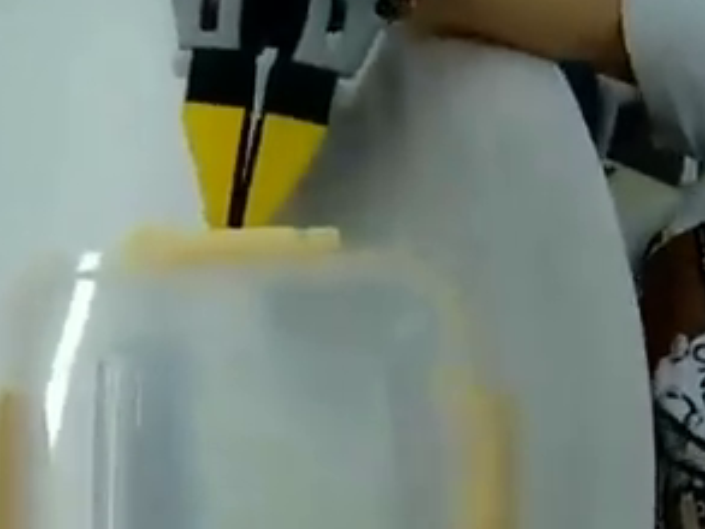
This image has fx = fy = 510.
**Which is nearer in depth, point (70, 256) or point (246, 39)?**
Point (246, 39)

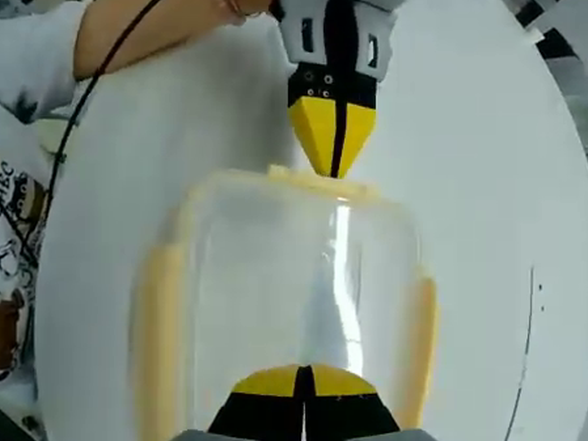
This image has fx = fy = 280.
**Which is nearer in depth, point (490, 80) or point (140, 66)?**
Point (140, 66)

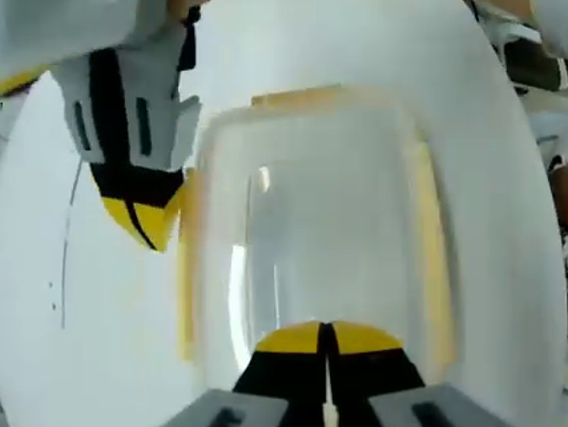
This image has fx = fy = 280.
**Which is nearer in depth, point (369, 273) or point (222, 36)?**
Point (369, 273)

